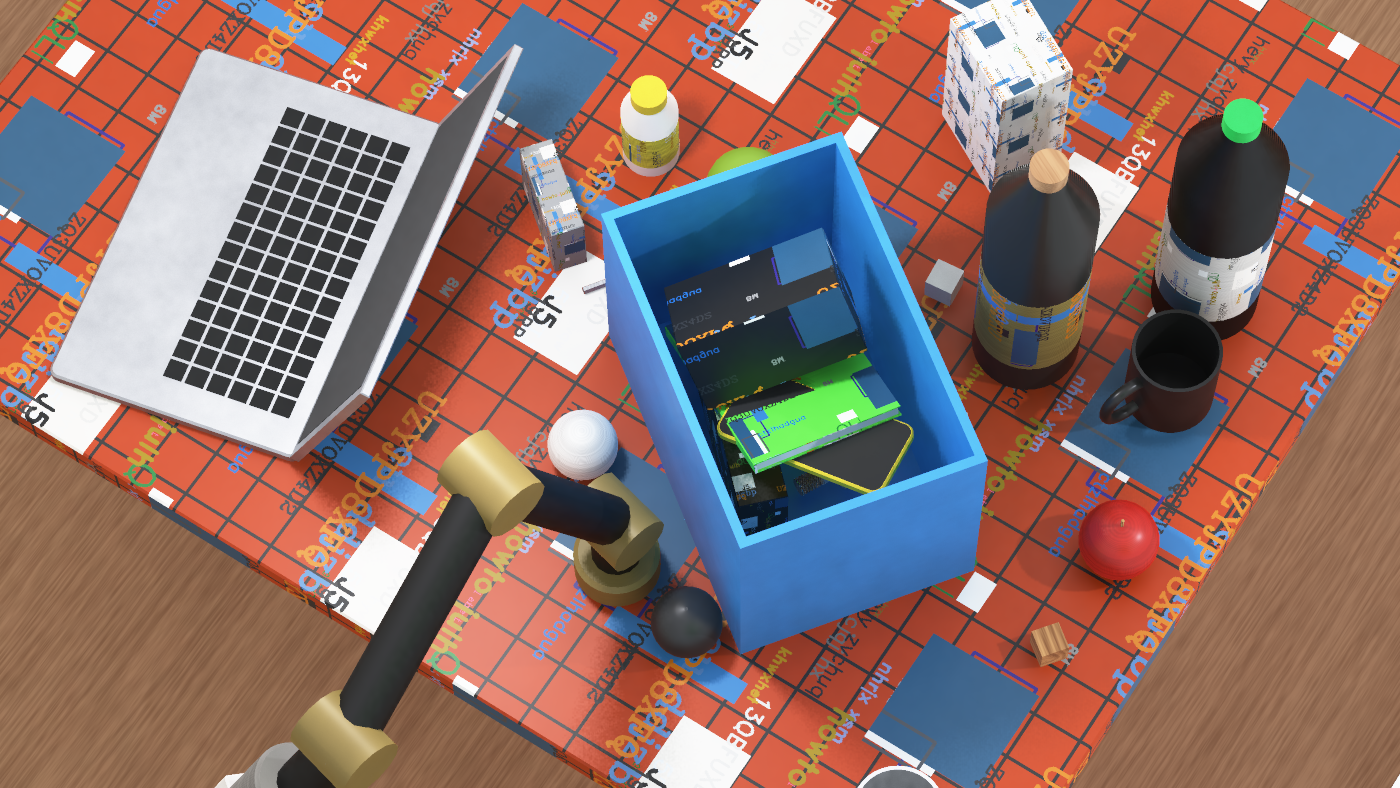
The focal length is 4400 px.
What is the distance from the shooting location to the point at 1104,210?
143.58 inches

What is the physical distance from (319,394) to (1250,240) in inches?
29.86

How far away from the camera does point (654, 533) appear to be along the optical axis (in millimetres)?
3428

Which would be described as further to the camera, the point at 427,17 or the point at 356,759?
the point at 427,17

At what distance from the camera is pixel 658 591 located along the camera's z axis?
3510mm

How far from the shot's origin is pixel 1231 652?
14.035ft

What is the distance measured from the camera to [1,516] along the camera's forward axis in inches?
171.20

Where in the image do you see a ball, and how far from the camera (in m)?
(582,444), 3.504 m

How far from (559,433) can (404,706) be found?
816 millimetres

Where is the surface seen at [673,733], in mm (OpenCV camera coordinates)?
(-21, 267, 3460)

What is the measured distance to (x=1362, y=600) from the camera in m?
4.30

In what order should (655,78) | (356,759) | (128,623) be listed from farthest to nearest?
(128,623)
(655,78)
(356,759)

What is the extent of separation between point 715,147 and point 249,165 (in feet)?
1.27

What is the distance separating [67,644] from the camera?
429.2 centimetres

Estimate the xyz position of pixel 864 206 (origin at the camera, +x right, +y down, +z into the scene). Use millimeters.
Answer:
(127, -145, 3404)

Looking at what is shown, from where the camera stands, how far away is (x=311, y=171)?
3.65 meters

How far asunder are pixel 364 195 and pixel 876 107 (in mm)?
435

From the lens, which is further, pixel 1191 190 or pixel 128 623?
pixel 128 623
